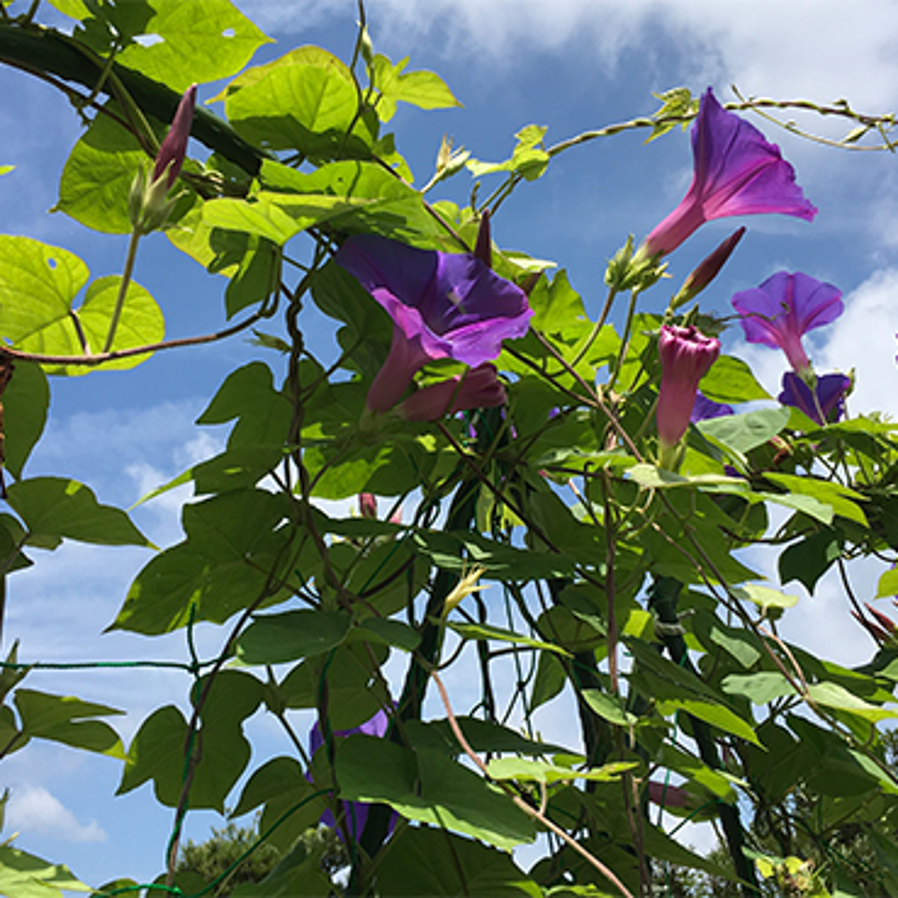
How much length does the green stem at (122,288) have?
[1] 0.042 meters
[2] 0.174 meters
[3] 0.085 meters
1
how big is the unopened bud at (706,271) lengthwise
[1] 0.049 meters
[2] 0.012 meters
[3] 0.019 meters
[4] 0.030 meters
1
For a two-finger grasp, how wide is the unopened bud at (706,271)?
0.009 meters
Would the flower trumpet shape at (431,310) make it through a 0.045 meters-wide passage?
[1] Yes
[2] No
2
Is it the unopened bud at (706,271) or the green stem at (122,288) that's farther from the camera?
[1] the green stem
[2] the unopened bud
2
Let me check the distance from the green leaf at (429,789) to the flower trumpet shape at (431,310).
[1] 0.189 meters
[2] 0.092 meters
1
